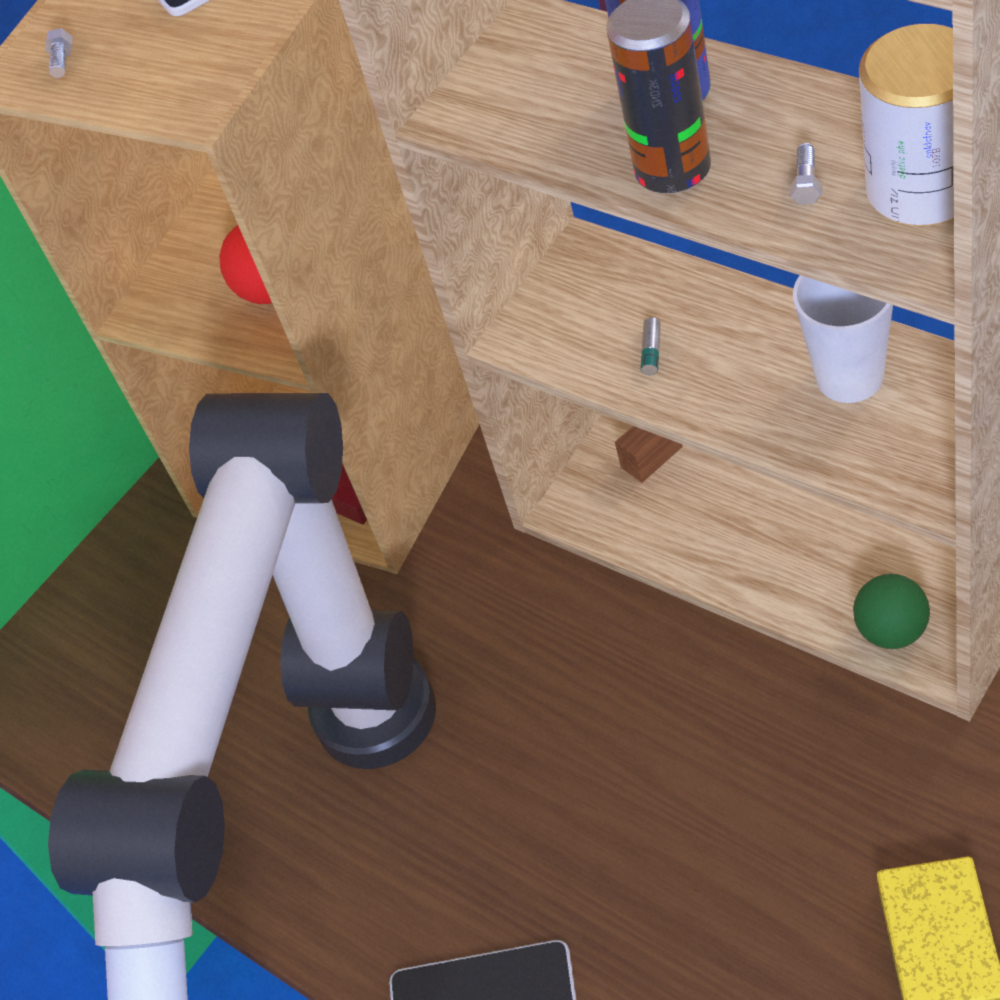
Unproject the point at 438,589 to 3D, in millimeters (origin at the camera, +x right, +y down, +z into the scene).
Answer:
(-57, 83, 1736)

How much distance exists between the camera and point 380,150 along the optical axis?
1.541 m

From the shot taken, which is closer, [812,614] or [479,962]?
[479,962]

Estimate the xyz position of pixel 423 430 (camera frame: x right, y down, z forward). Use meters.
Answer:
(-0.071, -0.065, 1.735)

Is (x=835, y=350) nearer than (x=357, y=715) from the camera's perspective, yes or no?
Yes

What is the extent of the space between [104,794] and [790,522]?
0.712 meters

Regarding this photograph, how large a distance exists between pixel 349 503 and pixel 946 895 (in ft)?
2.187

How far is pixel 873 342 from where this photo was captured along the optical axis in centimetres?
138.1

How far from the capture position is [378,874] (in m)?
1.574

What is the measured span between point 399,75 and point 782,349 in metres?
0.382

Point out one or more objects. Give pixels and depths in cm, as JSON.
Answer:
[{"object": "bolt", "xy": [805, 177], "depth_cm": 122.3}, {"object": "cup", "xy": [843, 349], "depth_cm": 138.0}]

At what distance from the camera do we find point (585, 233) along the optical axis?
5.272 ft

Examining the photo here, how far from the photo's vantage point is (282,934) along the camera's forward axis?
1.559 m

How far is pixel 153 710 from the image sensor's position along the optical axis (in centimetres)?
127.8

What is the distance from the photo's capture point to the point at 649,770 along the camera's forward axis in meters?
1.581

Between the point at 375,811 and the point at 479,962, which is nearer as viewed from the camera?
the point at 479,962

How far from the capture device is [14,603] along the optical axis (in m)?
1.813

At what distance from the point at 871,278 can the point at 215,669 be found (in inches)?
20.43
